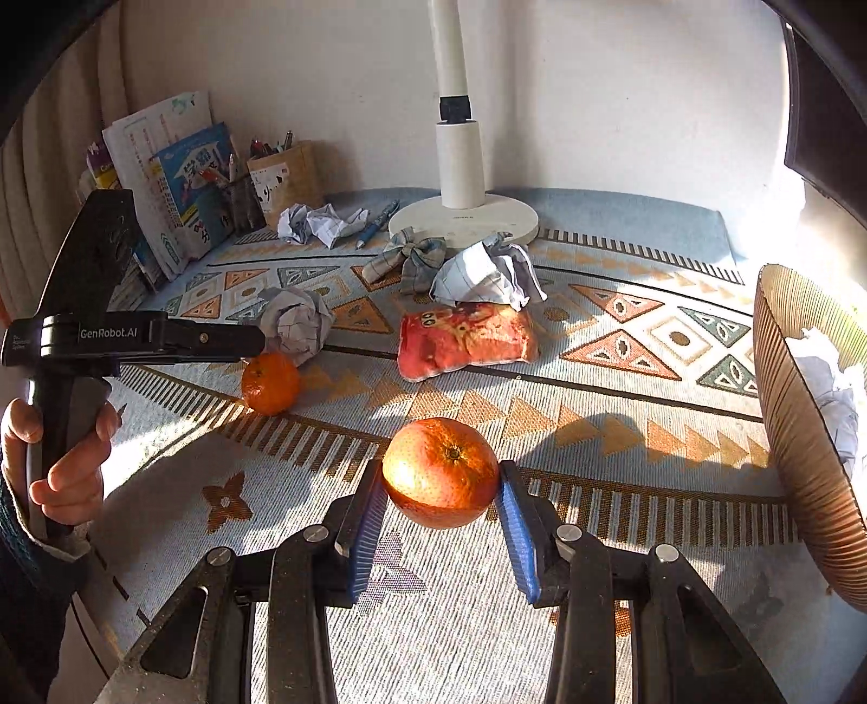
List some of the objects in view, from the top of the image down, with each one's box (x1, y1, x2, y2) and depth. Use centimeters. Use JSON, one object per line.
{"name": "blue book", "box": [151, 123, 234, 258], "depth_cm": 38.2}
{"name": "brown pen holder", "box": [248, 142, 323, 230], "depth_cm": 34.4}
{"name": "crumpled white paper", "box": [277, 204, 370, 249], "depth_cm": 33.4}
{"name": "crumpled white paper", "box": [430, 233, 547, 310], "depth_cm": 18.3}
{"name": "crumpled white paper", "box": [249, 287, 334, 367], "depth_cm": 19.9}
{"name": "red snack packet", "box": [398, 302, 539, 382], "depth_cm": 19.1}

